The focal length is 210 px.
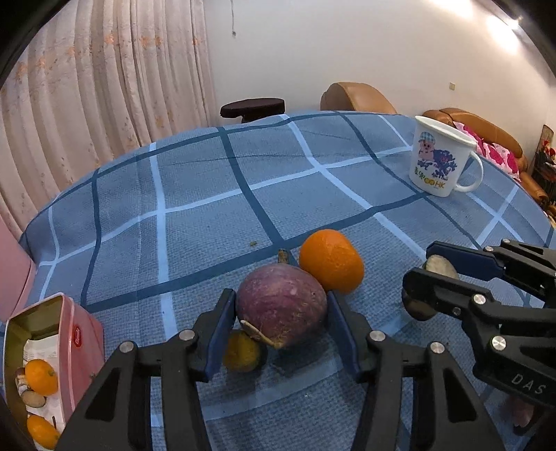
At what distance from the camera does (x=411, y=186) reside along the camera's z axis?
0.25 metres

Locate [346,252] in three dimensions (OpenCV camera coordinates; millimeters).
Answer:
(41, 8, 127)

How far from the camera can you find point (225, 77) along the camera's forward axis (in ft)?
5.90

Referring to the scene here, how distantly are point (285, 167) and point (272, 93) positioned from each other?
2.27 meters

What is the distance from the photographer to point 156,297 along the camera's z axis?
14.8 centimetres

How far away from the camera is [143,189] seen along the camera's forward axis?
23.4cm

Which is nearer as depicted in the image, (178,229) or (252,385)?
(252,385)

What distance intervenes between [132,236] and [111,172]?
12.0 centimetres

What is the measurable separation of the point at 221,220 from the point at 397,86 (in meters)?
2.68

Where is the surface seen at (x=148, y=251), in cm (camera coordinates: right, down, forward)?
(-13.0, 1.2, 18.2)

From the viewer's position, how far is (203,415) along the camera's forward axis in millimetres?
88

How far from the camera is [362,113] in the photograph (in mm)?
336

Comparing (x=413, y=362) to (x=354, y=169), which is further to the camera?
(x=354, y=169)

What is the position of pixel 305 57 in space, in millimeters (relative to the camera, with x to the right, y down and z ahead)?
(265, -1923, 1642)

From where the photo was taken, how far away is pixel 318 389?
3.99 inches

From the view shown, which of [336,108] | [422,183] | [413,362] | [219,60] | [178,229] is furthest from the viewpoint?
[219,60]

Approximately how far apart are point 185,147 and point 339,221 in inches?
8.75

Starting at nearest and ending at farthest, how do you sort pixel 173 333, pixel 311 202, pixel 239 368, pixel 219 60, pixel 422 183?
1. pixel 239 368
2. pixel 173 333
3. pixel 311 202
4. pixel 422 183
5. pixel 219 60

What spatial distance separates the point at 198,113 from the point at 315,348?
2205mm

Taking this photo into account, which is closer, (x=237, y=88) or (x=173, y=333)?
(x=173, y=333)

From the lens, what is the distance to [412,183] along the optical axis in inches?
10.34

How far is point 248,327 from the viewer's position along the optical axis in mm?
96

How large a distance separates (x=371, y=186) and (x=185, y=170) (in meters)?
0.24
